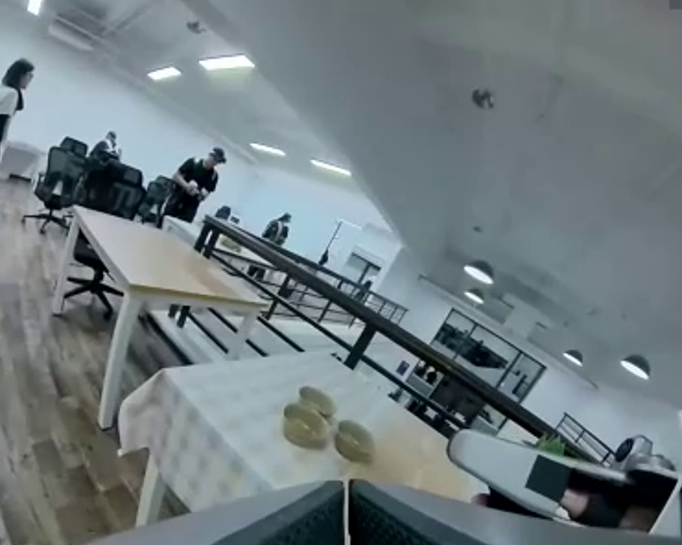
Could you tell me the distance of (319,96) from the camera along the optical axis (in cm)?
226.9

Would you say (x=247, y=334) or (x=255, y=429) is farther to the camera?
(x=247, y=334)

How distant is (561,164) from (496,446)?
3495 mm

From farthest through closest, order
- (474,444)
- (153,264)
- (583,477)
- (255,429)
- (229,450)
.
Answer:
1. (153,264)
2. (255,429)
3. (229,450)
4. (474,444)
5. (583,477)

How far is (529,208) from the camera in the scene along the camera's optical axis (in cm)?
345.8

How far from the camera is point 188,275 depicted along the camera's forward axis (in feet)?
4.330

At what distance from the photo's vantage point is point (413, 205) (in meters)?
4.522

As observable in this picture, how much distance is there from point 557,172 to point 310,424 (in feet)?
11.511

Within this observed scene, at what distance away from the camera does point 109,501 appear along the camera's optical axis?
62.0 centimetres

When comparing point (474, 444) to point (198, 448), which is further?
point (198, 448)

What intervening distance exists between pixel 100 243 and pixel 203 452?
1138mm

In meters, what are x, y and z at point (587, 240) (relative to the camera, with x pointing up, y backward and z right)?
(0.635, -3.210, 3.389)

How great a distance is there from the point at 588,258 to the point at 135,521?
5492 millimetres

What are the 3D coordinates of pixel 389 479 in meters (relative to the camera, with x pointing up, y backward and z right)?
(-0.494, -0.540, 0.121)

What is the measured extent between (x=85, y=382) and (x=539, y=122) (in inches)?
154.10

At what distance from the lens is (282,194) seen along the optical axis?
5.759 metres

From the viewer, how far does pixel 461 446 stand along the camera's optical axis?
0.464 ft

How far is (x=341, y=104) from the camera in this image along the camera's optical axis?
2433mm

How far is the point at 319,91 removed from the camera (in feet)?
7.308

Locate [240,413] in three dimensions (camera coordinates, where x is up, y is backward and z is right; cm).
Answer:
(-30.2, -53.6, -22.6)

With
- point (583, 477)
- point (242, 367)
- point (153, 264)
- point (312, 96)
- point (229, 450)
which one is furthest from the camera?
point (312, 96)

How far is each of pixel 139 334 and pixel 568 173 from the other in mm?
4324

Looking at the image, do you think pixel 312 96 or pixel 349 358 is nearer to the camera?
pixel 349 358
